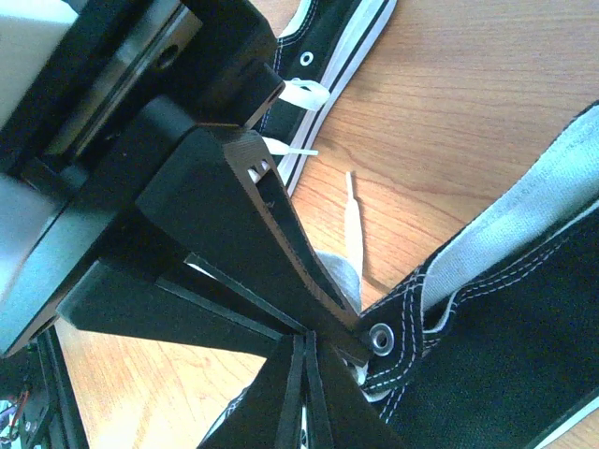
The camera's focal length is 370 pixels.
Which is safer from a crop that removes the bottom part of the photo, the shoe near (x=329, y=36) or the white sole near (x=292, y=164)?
the shoe

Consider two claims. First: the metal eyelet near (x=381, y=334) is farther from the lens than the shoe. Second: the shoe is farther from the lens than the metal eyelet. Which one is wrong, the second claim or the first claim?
the first claim

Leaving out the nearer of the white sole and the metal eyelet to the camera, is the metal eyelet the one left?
no

